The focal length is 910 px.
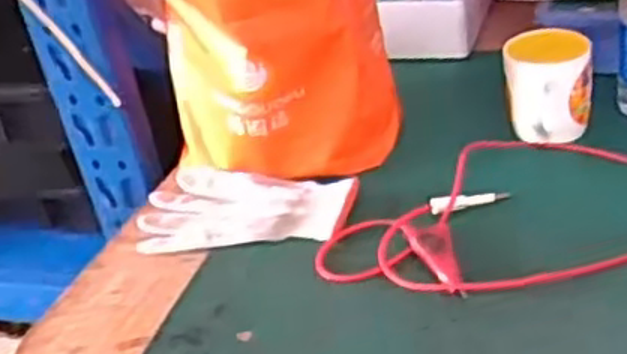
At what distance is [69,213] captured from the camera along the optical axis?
47.62 inches

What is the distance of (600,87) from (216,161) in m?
0.395

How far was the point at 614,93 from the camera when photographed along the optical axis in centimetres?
90.8

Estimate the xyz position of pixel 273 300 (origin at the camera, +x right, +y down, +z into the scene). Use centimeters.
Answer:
(-2.9, 9.7, 73.1)

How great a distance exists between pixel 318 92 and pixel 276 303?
20.4 centimetres

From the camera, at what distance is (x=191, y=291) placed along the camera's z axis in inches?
30.08

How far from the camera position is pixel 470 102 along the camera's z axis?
103.8 cm

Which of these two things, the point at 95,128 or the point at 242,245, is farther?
the point at 95,128

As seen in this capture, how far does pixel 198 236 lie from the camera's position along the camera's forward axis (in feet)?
2.728

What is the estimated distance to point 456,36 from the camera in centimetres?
103.1

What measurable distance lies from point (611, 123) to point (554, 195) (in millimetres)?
112

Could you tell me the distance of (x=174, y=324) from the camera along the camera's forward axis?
730 mm

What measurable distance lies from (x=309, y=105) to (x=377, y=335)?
9.74 inches

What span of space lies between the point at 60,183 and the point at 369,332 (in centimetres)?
61.9

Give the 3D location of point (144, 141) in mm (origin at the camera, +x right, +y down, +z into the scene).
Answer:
(-164, -35, 957)

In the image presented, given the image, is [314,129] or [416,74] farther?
[416,74]

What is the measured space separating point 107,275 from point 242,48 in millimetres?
222

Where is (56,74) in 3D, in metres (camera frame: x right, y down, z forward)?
(-0.240, -0.098, 0.932)

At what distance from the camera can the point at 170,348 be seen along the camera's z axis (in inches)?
27.79

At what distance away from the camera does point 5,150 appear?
1.160 m

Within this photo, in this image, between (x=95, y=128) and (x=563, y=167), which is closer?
(x=563, y=167)
